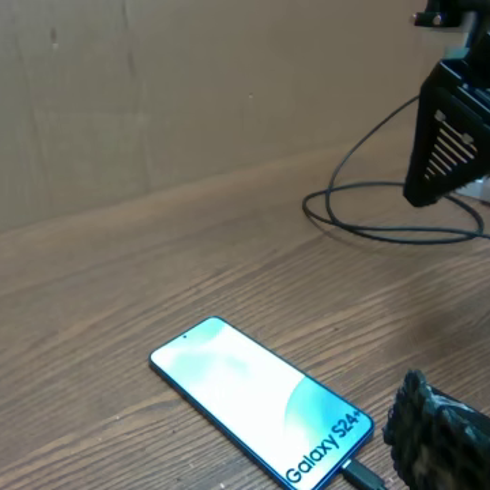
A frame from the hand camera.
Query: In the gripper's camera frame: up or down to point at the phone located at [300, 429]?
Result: Down
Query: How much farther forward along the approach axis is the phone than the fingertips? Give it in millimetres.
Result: 129 mm
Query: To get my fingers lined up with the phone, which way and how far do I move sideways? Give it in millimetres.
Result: 70 mm to the right
